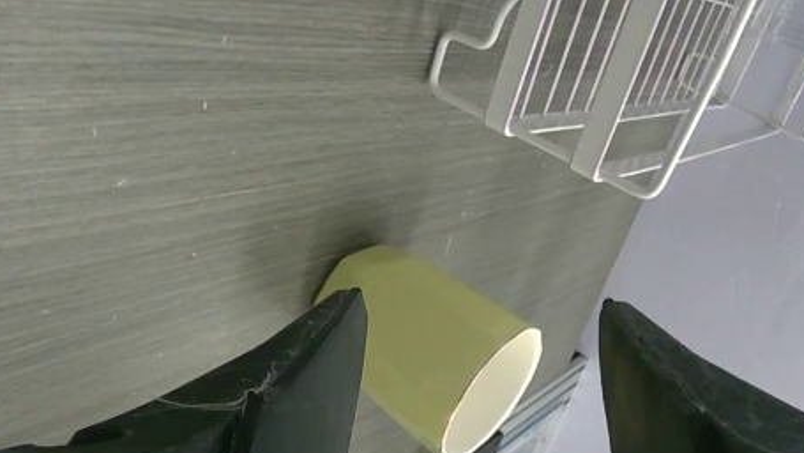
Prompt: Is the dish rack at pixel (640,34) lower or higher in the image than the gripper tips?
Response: The dish rack at pixel (640,34) is higher in the image.

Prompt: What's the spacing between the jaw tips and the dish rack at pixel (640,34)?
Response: 7.4 inches in a straight line.

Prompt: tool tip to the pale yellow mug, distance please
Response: 7.5 inches.

